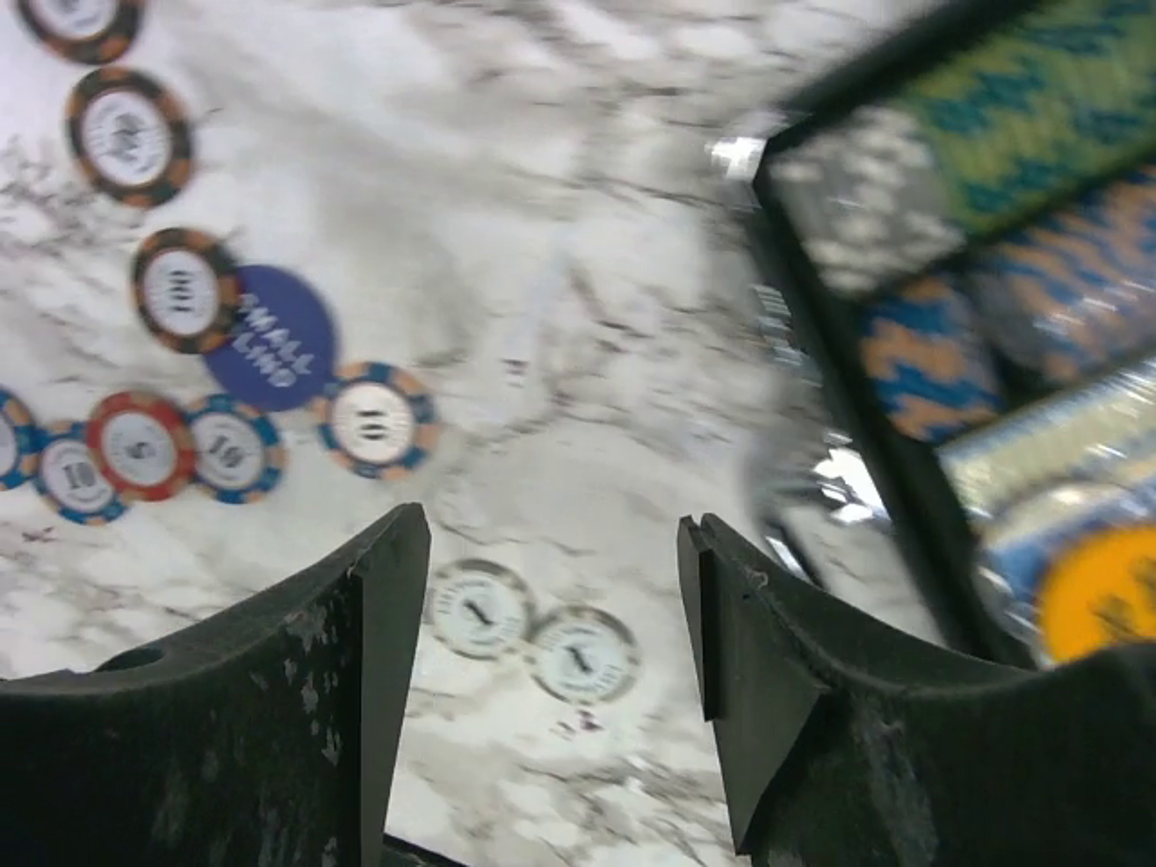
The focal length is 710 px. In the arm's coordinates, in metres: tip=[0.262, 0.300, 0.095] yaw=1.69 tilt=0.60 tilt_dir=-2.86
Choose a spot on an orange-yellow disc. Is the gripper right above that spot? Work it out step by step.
Orange-yellow disc: at (1097, 595)
Spot straight below the gripper: (595, 428)
Gap right in the picture ≈ 0.141 m
Gap up in the picture ≈ -0.036 m
Picture right, in the arm's axes = (cos(yaw), sin(yaw)) = (cos(1.69), sin(1.69)) = (-0.119, 0.993)
Picture up, in the arm's axes = (-sin(yaw), cos(yaw)) = (-0.993, -0.119)
Move = gap right × picture right + gap up × picture up = 0.141 × (-0.119, 0.993) + (-0.036) × (-0.993, -0.119) = (0.019, 0.144) m
Target = tip + move = (0.262, 0.300) + (0.019, 0.144) = (0.281, 0.444) m
Distance to move = √(0.019² + 0.144²) = 0.145 m
Lined up (within 0.02 m)? 0.145 ≥ 0.02, so no
